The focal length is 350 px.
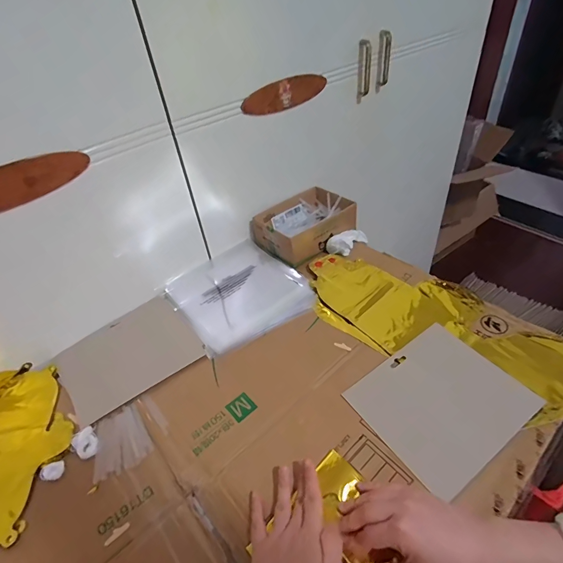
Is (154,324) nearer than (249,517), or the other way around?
(249,517)

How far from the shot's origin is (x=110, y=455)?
448 mm

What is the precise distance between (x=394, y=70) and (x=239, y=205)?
0.666 meters

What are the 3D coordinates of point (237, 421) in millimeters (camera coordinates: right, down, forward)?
(-58, 188, 473)

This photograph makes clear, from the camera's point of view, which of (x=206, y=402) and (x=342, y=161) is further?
(x=342, y=161)

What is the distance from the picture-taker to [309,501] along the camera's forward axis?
0.370m

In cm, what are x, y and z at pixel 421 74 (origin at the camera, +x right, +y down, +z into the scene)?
(39.6, -58.6, 99.9)

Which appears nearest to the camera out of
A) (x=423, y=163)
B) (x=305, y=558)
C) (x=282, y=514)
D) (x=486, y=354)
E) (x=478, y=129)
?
(x=305, y=558)

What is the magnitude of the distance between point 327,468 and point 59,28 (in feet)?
2.541

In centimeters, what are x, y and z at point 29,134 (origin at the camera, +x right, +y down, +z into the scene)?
(-44.2, -25.7, 62.0)

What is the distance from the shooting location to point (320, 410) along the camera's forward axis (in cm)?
46.4

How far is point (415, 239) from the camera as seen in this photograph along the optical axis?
4.903ft

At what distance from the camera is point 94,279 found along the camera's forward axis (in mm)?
648

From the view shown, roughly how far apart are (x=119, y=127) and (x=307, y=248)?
16.77 inches

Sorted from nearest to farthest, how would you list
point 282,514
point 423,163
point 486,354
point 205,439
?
point 282,514 → point 205,439 → point 486,354 → point 423,163

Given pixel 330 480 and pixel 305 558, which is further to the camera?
pixel 330 480

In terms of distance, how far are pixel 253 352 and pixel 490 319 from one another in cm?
37.9

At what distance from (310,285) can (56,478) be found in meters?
0.458

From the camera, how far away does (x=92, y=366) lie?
55.7 cm

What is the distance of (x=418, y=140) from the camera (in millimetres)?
1192

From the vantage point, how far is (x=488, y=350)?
0.536 meters

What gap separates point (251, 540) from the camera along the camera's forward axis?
1.219 ft

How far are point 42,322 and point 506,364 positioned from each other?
734 millimetres
